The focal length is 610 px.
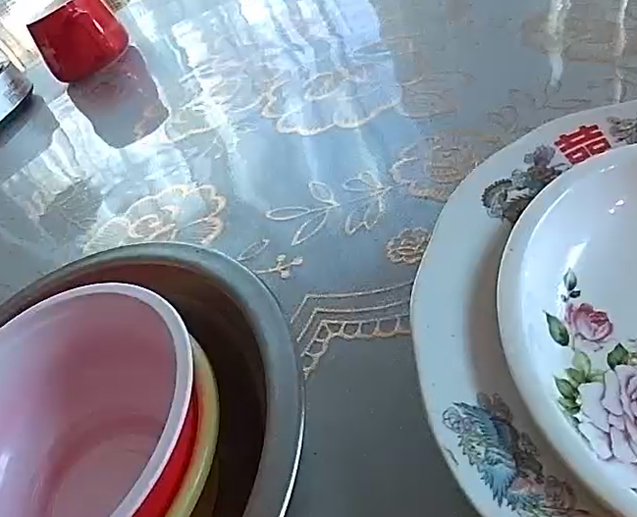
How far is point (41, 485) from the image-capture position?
7.51 inches

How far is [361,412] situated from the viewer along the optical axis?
0.19m

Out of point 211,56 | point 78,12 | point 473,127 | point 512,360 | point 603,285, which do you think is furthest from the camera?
point 78,12

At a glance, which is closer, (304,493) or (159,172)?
(304,493)

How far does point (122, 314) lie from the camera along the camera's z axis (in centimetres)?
18.5

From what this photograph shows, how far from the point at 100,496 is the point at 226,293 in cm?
8.6

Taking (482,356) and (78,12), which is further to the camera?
(78,12)

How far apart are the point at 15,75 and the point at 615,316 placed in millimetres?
633

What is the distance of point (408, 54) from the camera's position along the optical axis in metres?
0.37

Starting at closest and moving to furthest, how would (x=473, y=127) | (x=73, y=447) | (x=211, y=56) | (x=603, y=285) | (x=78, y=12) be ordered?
(x=603, y=285)
(x=73, y=447)
(x=473, y=127)
(x=211, y=56)
(x=78, y=12)

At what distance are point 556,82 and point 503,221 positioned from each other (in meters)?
0.16

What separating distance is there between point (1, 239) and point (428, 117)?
0.29 meters

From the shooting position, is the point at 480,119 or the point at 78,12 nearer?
the point at 480,119

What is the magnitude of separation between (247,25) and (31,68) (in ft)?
1.32

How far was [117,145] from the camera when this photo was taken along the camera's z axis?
0.42 m

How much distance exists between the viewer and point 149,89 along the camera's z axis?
1.556ft

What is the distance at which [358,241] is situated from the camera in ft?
0.83

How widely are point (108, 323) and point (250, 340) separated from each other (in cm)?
5.7

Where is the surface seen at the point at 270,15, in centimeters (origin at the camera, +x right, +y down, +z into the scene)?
(-3.7, -22.1, 50.9)

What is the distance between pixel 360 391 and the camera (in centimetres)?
19.9

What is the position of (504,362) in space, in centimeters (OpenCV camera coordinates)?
(4.9, 2.6, 15.2)

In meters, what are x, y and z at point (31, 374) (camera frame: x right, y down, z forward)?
(-0.103, 0.038, 0.196)

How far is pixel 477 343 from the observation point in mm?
156
